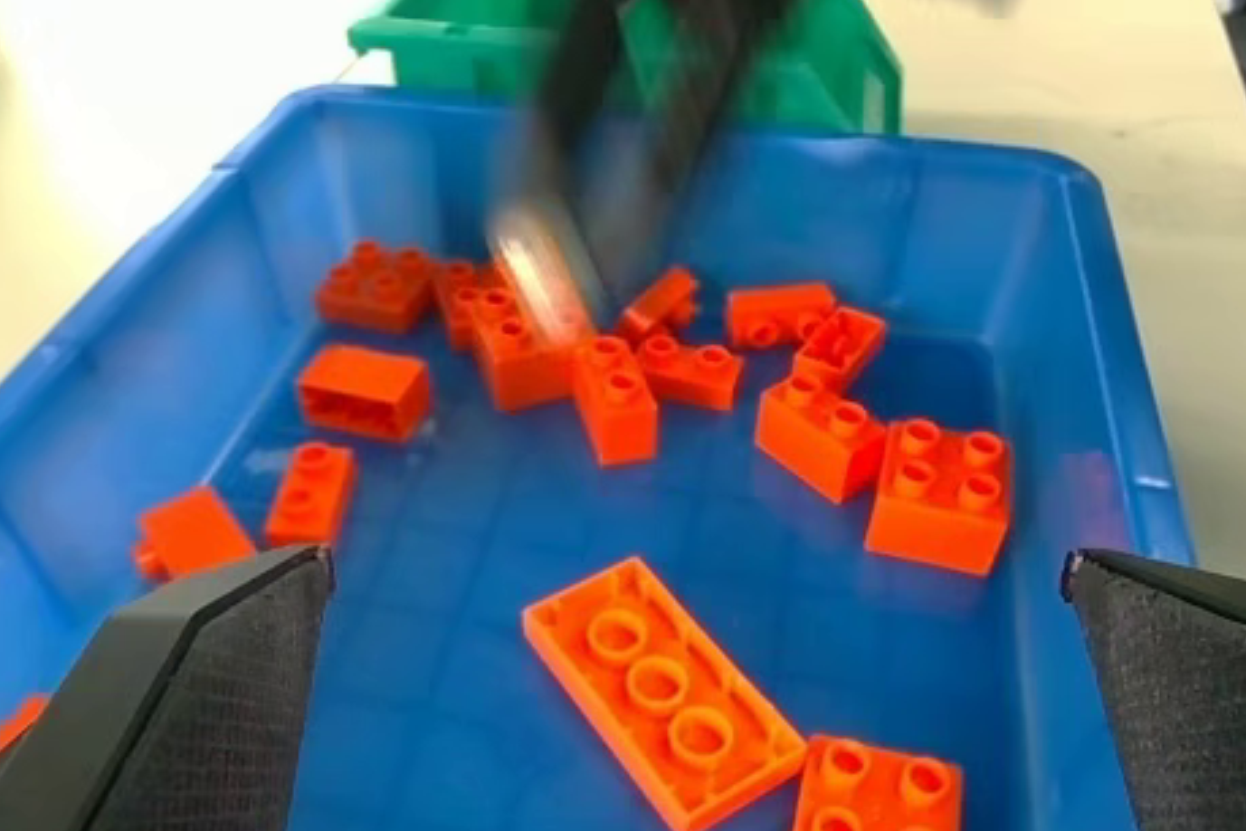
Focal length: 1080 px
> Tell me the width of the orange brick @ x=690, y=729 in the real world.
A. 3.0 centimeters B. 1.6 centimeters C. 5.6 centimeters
A.
